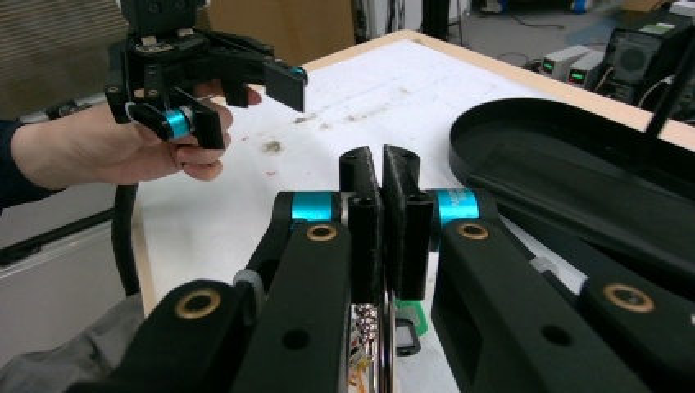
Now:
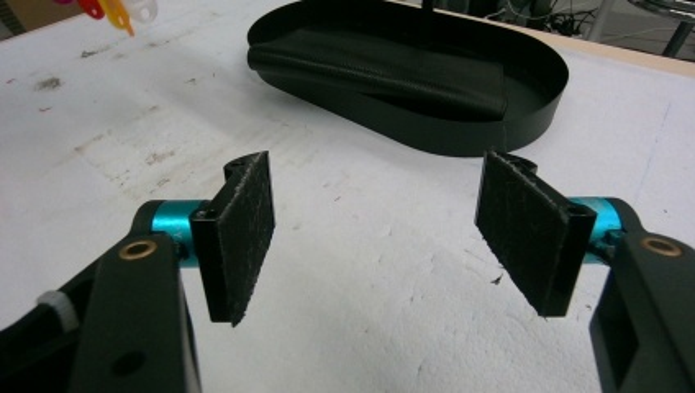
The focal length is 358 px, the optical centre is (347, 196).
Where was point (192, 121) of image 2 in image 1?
hidden
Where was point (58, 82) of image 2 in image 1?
[279, 147]
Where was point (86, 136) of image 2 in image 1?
hidden
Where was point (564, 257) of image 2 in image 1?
on the gripper
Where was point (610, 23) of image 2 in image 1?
out of view
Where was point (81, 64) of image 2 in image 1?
[295, 130]
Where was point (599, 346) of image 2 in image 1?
on the gripper
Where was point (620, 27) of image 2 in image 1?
out of view
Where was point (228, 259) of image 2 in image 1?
on the gripper
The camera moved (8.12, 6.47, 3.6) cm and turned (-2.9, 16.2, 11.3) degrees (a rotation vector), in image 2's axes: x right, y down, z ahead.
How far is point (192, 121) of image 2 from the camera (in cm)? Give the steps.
Same point in image 1: hidden, so can't triangulate
Estimated depth ~ 30.1 cm
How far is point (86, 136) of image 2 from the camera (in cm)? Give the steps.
Same point in image 1: hidden, so can't triangulate
Estimated depth ~ 29.9 cm
